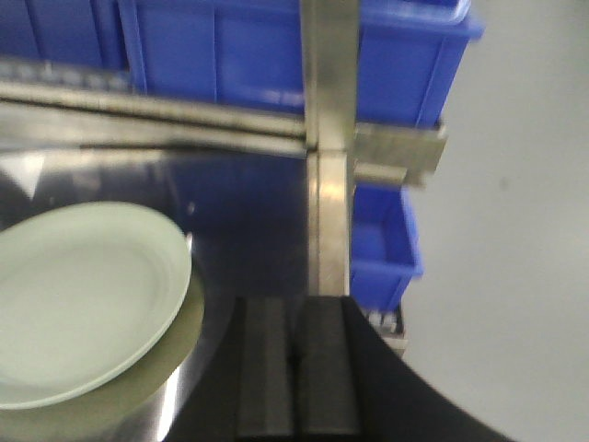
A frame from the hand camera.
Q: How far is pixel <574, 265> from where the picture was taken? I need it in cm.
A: 137.1 cm
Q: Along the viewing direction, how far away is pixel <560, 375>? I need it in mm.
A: 1169 mm
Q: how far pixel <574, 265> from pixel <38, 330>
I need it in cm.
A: 144.3 cm
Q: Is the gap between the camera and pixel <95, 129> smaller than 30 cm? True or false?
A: false
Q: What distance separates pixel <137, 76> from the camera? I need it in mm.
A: 622 mm
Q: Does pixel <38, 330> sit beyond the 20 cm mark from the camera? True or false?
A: true
